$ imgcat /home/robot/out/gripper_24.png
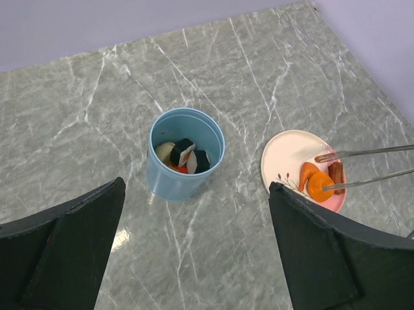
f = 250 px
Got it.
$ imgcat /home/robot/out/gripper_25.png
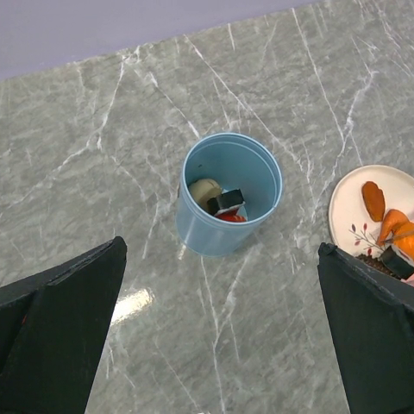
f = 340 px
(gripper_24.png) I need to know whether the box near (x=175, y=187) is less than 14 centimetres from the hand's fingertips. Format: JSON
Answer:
{"estimate": false}
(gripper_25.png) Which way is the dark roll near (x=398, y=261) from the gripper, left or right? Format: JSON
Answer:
{"estimate": "right"}
